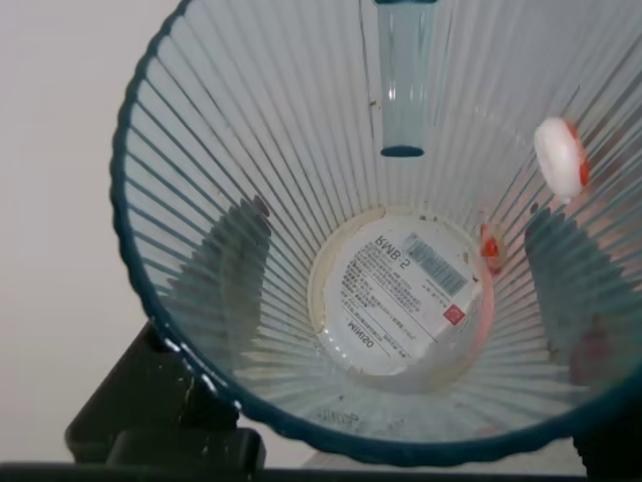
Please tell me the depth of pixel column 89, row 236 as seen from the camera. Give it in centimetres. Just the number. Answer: 40.8
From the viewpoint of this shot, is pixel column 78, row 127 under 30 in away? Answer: Yes
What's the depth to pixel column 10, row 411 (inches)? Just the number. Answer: 18.9
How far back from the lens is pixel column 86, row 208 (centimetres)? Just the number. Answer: 39.8
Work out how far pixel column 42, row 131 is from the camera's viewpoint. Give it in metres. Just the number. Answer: 0.372
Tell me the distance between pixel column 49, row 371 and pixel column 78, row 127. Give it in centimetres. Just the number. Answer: 25.5
